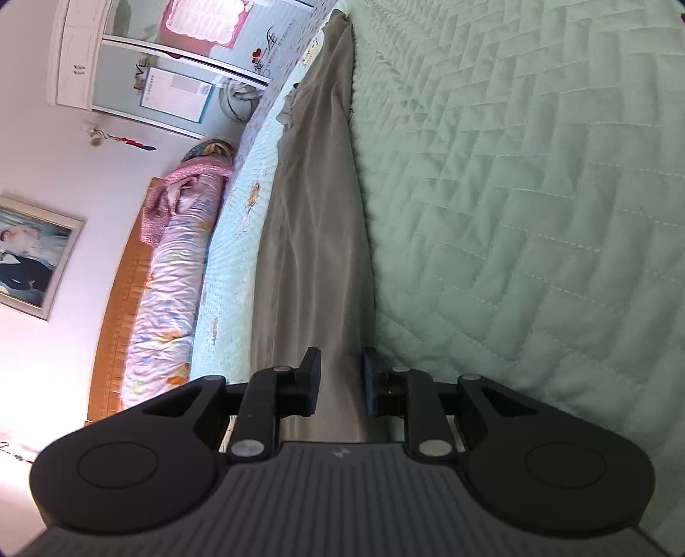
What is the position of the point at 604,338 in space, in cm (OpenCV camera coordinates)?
(8.4, 1.9, 7.8)

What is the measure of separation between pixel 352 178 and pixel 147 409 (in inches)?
8.45

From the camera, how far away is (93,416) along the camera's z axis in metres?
1.138

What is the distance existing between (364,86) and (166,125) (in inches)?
111.95

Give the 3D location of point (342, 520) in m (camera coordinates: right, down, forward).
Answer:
(0.000, 0.038, 0.041)

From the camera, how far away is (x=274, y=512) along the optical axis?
42 millimetres

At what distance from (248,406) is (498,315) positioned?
0.099 metres

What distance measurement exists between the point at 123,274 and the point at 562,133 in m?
1.998

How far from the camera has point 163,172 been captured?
2.126 m

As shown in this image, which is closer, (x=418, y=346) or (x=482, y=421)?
(x=482, y=421)

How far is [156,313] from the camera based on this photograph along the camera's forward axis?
1146mm

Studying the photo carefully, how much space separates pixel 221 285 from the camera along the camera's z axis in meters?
0.791

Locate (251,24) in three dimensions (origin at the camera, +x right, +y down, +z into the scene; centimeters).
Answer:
(-67.2, -185.1, 168.3)

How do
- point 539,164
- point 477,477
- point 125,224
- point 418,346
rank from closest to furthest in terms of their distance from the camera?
point 477,477 → point 539,164 → point 418,346 → point 125,224

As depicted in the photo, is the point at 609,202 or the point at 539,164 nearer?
the point at 609,202

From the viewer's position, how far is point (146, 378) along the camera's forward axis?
1030 mm

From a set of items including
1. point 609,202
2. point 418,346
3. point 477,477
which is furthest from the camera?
point 418,346

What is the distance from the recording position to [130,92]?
76.00 inches

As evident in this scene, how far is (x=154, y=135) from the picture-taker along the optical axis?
7.266 ft

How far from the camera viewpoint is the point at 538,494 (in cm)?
4.1

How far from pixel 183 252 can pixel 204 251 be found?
101mm

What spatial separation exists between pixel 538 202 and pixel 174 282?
1.354 metres

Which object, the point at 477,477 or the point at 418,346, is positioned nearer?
the point at 477,477
